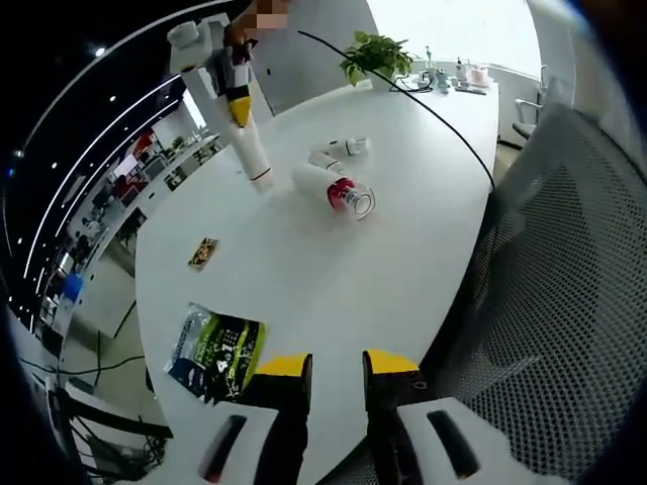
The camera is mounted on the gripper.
What's the camera's distance to the spot at (343, 344), in m? Leave out the unit.
0.18
Please report the distance between the lens and the white tube at (253, 157). Give it in m. Leave out the unit.
0.29
Need depth of the spot at (317, 108) from the camera. Give it in m. Leave out the unit.
0.83
